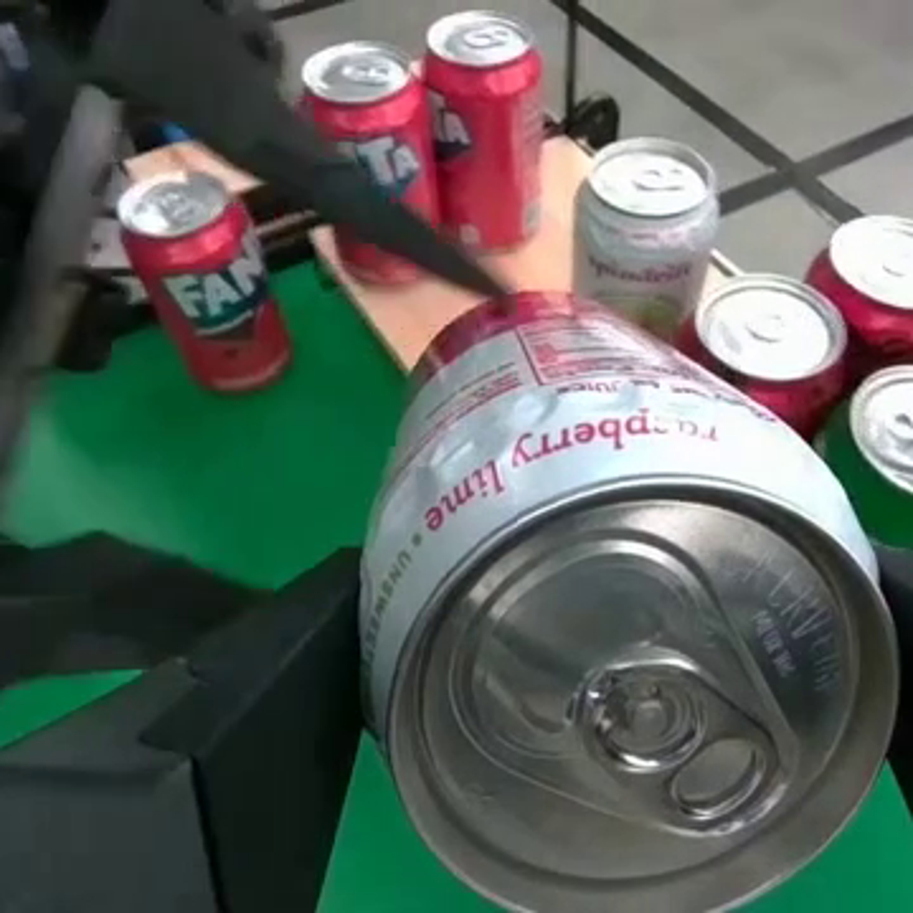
How far should you strafe to line up with the white-and-pink raspberry lime can, in centimetres?
Around 0.5 centimetres left.

